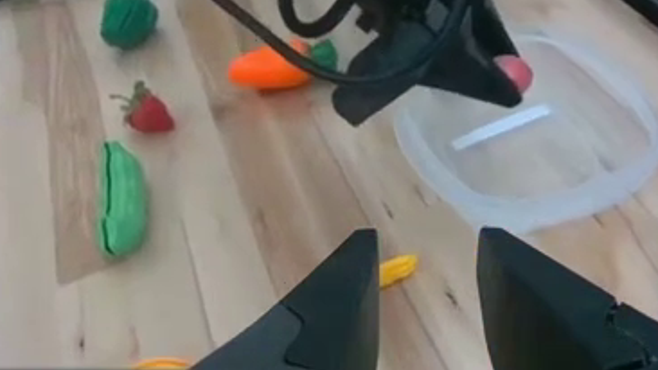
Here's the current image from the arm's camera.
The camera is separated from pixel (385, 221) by 16.3 inches.
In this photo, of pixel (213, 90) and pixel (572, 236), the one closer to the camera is pixel (572, 236).
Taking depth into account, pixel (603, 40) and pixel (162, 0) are 17.5 inches apart.
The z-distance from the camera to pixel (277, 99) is 19.9 inches.
